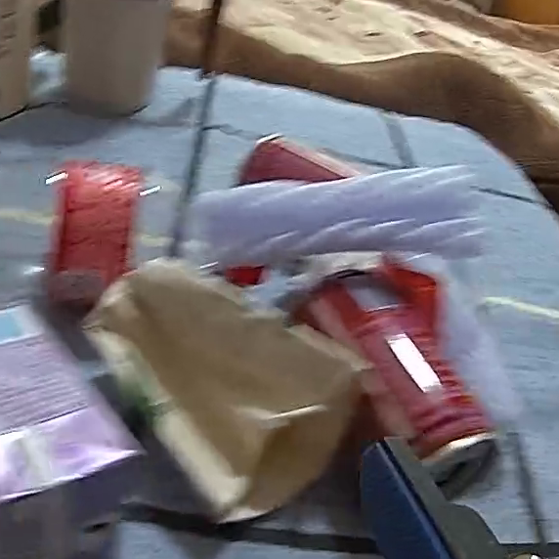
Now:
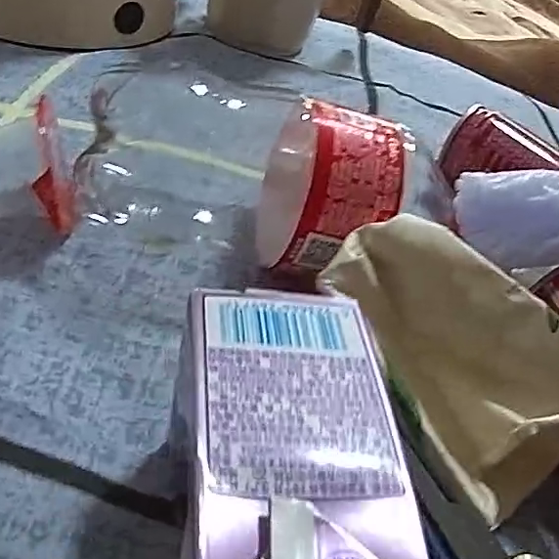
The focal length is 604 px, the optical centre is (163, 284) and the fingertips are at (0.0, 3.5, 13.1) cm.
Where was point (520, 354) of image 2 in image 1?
[260, 360]
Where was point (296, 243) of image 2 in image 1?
[55, 279]
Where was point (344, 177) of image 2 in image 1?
[82, 223]
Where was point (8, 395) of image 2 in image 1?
out of view
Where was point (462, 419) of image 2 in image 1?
[226, 422]
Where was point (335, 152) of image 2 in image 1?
[72, 205]
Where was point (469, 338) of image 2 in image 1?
[218, 353]
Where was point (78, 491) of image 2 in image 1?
out of view
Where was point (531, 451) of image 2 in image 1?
[292, 442]
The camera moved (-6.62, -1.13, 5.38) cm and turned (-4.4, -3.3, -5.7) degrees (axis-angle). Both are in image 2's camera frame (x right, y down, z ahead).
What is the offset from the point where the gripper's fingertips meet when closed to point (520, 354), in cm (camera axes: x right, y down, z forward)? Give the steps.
Same point in image 1: (260, 360)
Lens distortion: too large to triangulate
Depth by eye ≈ 14.4 cm
Right of the camera ≈ 9.8 cm
Down from the camera ≈ 1.9 cm
From the fingertips = (right, down, depth) - fingertips = (9.8, 1.9, 14.4) - (0.0, 3.5, 13.1) = (9.8, -1.6, 1.3) cm
Would the fingertips close on that exact spot? no
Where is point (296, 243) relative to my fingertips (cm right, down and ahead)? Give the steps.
Same point in image 1: (55, 279)
Lens distortion: small
Corrected for the turn = (55, 279) rotated by (4.4, 3.3, 5.7) degrees = (93, 224)
Parallax in x = 93 - 296 = -203 px
Pixels from centre = 93 - 163 = -70 px
Depth = (focal length · move right - pixels from centre · move ahead) / parallax = (604 · (-6.62) - (-70) · 5.38) / (-203) = (-3998.48 - (-376.6)) / (-203) = -3621.88 / (-203) = 17.8 cm
Right of the camera = (x - centre x) · depth / focal length = (296 - 163) · 17.8 / 604 = 3.9 cm
Down from the camera = (y - centre y) · depth / focal length = (243 - 284) · 17.8 / 604 = -1.2 cm
From the fingertips = (right, down, depth) - fingertips = (3.9, -1.2, 17.8) - (0.0, 3.5, 13.1) = (3.9, -4.7, 4.7) cm
Would the fingertips close on that exact spot? no
